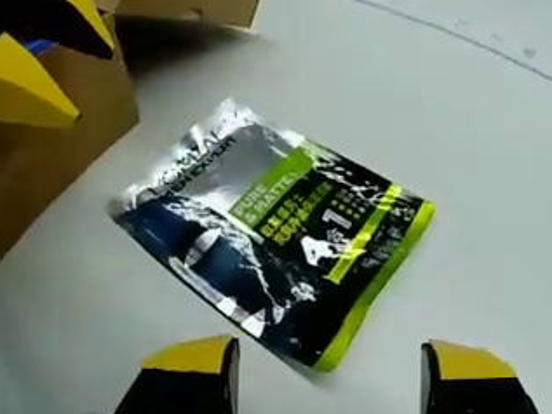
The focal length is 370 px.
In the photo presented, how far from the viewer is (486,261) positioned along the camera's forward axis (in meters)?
0.184

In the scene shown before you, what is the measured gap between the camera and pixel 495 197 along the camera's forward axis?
0.209 m

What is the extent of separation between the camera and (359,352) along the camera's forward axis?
163 mm

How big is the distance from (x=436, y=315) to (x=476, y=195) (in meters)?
0.089

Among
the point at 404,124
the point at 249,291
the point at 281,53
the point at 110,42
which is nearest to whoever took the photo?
the point at 110,42

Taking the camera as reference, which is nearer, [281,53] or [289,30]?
[281,53]

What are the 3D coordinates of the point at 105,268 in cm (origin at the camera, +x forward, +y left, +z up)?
(19.1, 9.6, -3.6)

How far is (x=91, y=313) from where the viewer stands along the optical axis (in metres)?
0.175

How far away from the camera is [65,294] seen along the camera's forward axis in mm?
181

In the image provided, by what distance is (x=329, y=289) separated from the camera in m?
0.177

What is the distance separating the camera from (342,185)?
0.703ft

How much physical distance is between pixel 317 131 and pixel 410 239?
0.100 m

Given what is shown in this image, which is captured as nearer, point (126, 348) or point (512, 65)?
point (126, 348)

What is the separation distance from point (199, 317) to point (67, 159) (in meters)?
0.134

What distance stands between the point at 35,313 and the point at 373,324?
18.5cm

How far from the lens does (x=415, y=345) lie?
162 mm

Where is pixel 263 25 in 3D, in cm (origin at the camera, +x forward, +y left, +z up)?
(33.8, 1.6, 18.1)

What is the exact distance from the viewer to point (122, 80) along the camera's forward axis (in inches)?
8.77

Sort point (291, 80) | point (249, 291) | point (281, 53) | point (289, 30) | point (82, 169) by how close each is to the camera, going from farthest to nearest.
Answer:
point (289, 30)
point (281, 53)
point (291, 80)
point (82, 169)
point (249, 291)

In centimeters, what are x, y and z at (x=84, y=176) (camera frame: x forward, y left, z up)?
(22.9, 13.2, 1.8)

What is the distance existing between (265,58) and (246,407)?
0.267 m

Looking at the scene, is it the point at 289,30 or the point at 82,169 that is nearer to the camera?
the point at 82,169

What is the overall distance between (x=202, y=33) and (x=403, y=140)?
224 millimetres
